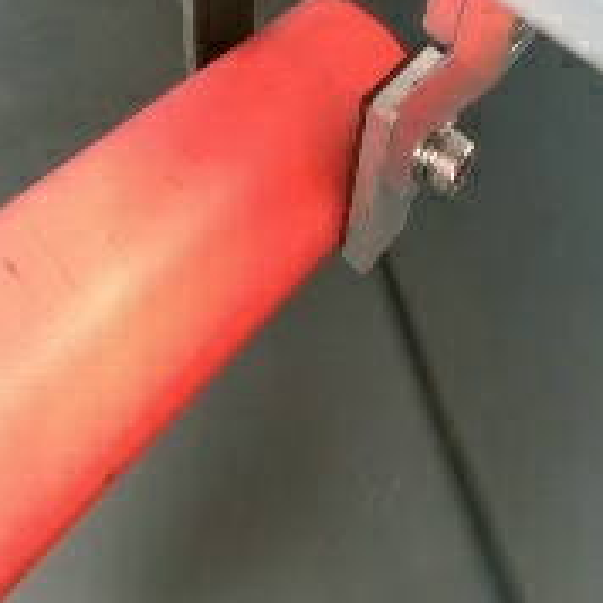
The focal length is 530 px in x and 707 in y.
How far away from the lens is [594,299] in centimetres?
27.8

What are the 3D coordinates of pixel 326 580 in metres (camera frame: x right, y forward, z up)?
(0.012, 0.274, -0.105)

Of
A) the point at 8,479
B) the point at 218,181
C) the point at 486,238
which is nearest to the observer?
the point at 8,479

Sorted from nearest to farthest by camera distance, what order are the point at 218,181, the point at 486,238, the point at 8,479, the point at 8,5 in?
the point at 8,479
the point at 218,181
the point at 8,5
the point at 486,238

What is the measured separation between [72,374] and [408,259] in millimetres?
269

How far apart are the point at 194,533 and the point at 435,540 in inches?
4.96

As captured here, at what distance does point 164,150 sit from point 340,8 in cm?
6.7

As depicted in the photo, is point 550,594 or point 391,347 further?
point 391,347

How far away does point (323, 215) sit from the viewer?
13.4 cm

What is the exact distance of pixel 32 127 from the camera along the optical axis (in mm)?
282

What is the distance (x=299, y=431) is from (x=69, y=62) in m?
0.202

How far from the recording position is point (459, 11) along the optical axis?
0.360ft

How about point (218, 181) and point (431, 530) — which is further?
point (431, 530)

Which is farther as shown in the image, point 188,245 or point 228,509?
point 228,509

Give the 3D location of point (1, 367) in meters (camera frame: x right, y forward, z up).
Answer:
(-0.054, 0.091, -0.009)

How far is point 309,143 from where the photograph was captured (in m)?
0.130

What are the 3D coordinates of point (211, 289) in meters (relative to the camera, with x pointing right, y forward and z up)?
(-0.019, 0.113, 0.002)

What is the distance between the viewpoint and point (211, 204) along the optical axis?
0.375 ft

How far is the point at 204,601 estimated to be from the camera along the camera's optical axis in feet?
0.858

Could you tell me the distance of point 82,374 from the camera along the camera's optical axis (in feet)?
0.319

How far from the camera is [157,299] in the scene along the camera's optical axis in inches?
4.17

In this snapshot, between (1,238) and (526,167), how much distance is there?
28.3cm

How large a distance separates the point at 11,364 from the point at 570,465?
10.27 inches
